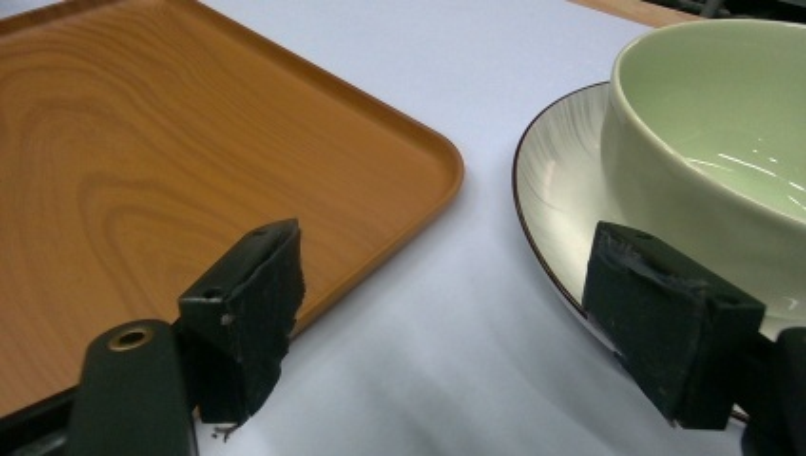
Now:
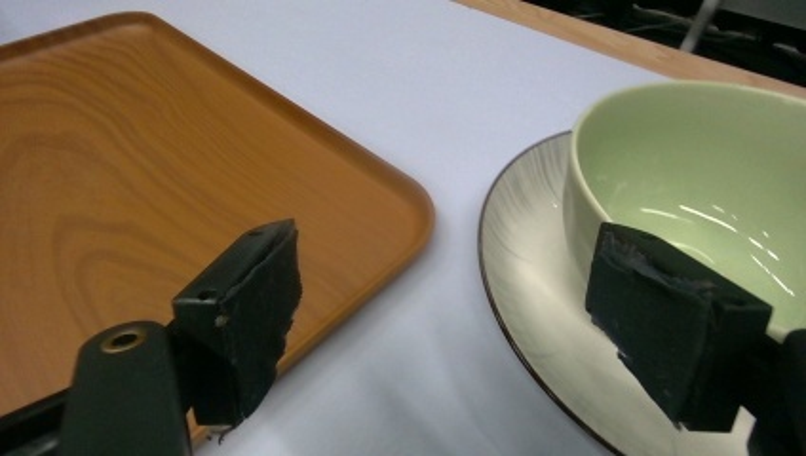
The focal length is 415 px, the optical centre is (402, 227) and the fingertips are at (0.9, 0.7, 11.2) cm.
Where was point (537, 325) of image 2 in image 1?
[576, 271]
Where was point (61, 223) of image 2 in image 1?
[86, 180]
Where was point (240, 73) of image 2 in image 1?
[257, 37]
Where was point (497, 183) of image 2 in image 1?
[528, 132]
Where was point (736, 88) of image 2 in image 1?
[781, 24]
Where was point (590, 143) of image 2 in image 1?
[631, 84]
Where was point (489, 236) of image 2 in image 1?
[523, 187]
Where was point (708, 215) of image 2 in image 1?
[745, 162]
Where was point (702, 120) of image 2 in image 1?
[743, 60]
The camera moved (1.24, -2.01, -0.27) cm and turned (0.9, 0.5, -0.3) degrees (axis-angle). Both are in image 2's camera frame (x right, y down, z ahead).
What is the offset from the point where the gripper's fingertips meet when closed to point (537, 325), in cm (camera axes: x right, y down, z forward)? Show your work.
In image 1: (576, 271)
Lens distortion: small
Without the rotation = (576, 271) rotated by (-0.9, -0.5, 0.3) degrees = (572, 278)
Disparity in y = 278 - 325 = -47 px
Pixels from centre = 278 - 227 = 51 px
Depth = (focal length * move down - pixels from centre * move ahead) / disparity = (415 * (-2.01) - 51 * (-0.27)) / (-47) = (-834.15 - (-13.77)) / (-47) = -820.38 / (-47) = 17.5 cm
Right of the camera = (x - centre x) * depth / focal length = (537 - 402) * 17.5 / 415 = 5.7 cm
Down from the camera = (y - centre y) * depth / focal length = (325 - 227) * 17.5 / 415 = 4.1 cm
From the fingertips = (right, down, depth) - fingertips = (5.7, 4.1, 17.5) - (0.9, 0.7, 11.2) = (4.8, 3.4, 6.3) cm
Between the fingers? no
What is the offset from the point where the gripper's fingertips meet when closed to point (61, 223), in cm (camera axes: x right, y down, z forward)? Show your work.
In image 1: (86, 180)
Lens distortion: small
Without the rotation = (86, 180) rotated by (-0.9, -0.5, 0.3) degrees = (81, 185)
Disparity in y = 185 - 223 = -38 px
Pixels from centre = 185 - 227 = -42 px
Depth = (focal length * move down - pixels from centre * move ahead) / disparity = (415 * (-2.01) - (-42) * (-0.27)) / (-38) = (-834.15 - 11.34) / (-38) = -845.49 / (-38) = 22.2 cm
Right of the camera ≈ -18.4 cm
Down from the camera ≈ -0.2 cm
From the fingertips = (right, down, depth) - fingertips = (-18.4, -0.2, 22.2) - (0.9, 0.7, 11.2) = (-19.3, -0.9, 11.0) cm
Between the fingers? no
